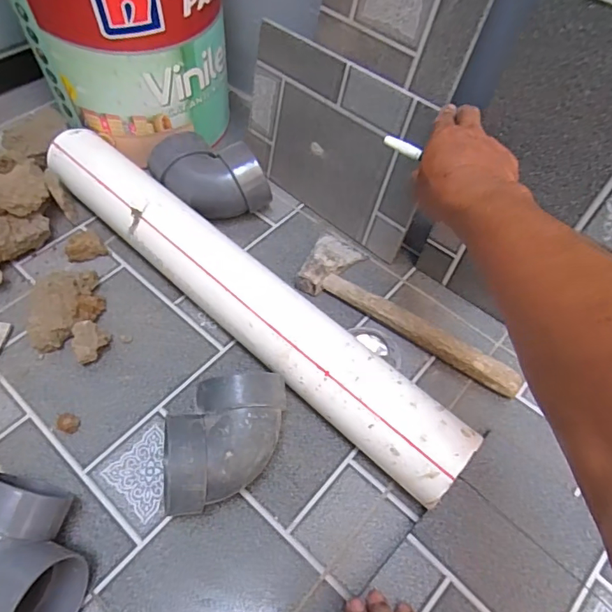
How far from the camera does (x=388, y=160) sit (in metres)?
0.603

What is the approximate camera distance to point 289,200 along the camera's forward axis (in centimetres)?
74.0

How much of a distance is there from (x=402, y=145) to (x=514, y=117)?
0.122 metres

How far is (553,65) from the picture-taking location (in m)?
0.451

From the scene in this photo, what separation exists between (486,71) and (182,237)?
38.3 cm

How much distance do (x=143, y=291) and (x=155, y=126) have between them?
10.09 inches

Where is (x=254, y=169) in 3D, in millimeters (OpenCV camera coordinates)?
(-70, -185, 648)

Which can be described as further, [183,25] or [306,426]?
[183,25]

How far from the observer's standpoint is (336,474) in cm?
51.1

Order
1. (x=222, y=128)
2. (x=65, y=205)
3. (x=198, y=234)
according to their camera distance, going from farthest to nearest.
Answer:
(x=222, y=128) > (x=65, y=205) > (x=198, y=234)

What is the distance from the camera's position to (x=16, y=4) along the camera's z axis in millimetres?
602

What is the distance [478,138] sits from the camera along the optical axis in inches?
16.83

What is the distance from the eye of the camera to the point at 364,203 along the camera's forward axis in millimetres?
656

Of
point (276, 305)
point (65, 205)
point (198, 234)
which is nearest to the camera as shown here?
point (276, 305)

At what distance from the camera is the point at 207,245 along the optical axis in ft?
1.888

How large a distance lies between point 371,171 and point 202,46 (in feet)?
0.990

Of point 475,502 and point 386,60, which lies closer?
point 475,502

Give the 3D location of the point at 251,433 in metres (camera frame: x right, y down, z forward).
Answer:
(-0.052, 0.122, 0.454)

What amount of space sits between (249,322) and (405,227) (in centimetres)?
25.0

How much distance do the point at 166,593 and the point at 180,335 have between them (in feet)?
0.920

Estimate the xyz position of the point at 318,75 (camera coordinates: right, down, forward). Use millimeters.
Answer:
(16, -298, 615)

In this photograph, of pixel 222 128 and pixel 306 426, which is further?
pixel 222 128

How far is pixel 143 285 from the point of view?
2.105 feet
